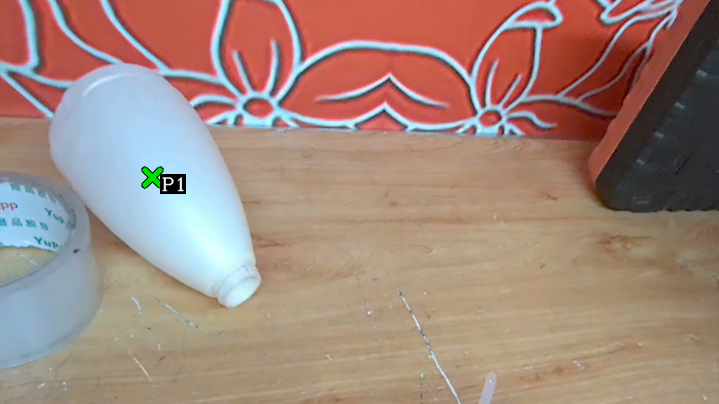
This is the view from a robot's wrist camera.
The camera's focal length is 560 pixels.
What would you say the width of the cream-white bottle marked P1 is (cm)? 6.8 cm
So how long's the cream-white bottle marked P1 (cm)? 14.9 cm
